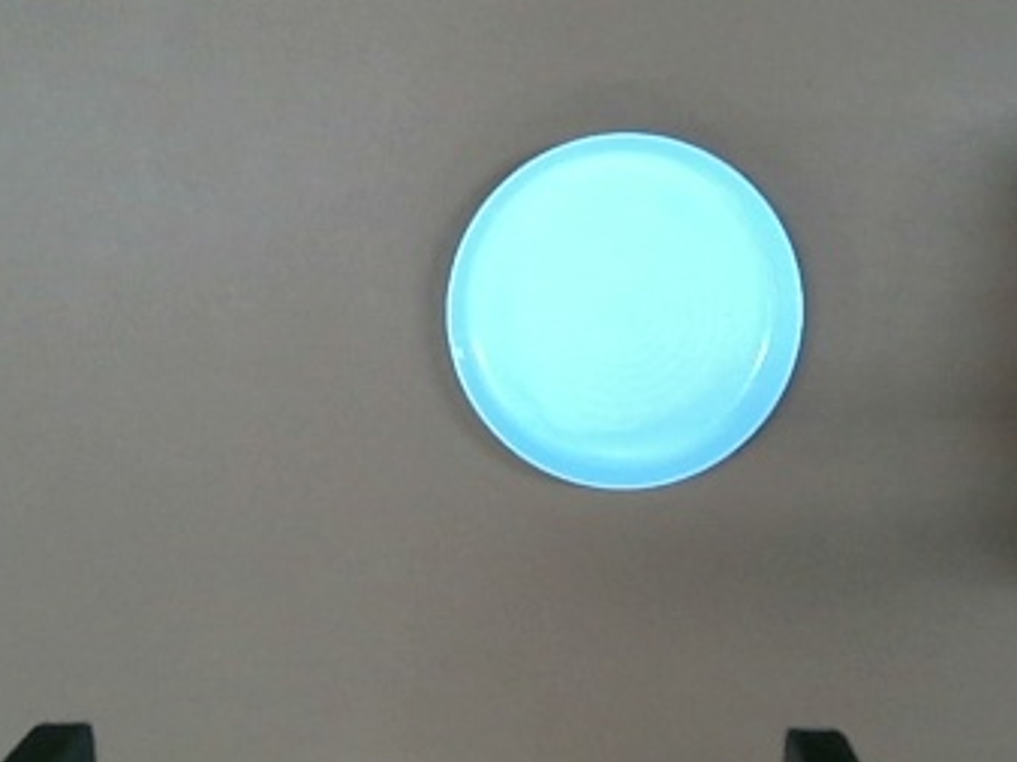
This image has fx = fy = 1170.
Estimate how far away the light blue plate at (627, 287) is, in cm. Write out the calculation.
Real size ≈ 18.6 cm
Edge pixels: (446, 310), (801, 310)
Apparent size = 801 − 446 = 355 px
Depth = focal length × real size ÷ apparent size = 1170 × 18.6 ÷ 355 = 61.3 cm
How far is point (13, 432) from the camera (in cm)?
63.1
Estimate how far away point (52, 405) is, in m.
0.63
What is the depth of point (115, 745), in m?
0.65
